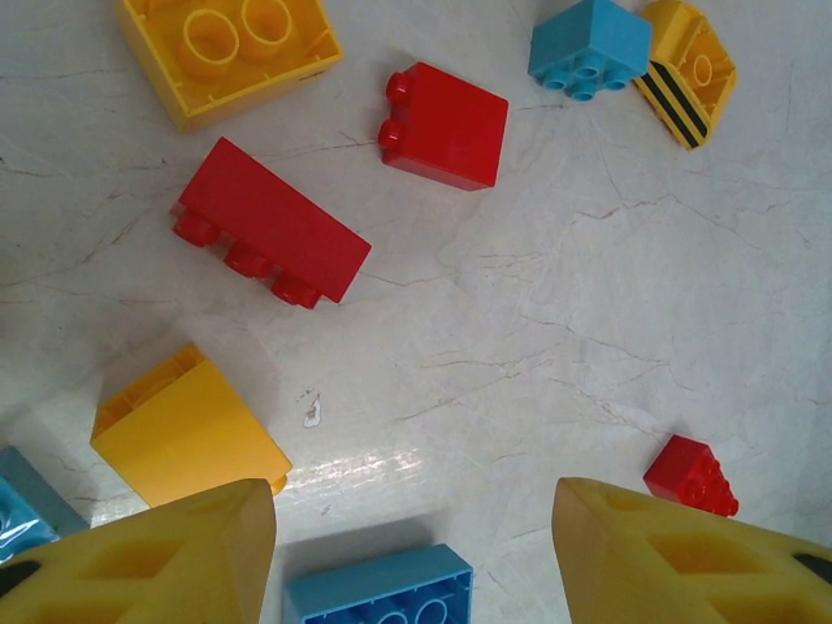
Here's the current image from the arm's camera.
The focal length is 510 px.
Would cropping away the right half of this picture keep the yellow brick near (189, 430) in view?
yes

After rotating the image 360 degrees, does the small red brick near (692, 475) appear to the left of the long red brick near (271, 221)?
no

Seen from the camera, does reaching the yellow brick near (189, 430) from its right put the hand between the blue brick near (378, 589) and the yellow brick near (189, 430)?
yes

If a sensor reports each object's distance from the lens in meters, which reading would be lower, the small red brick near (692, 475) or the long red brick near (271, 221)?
the long red brick

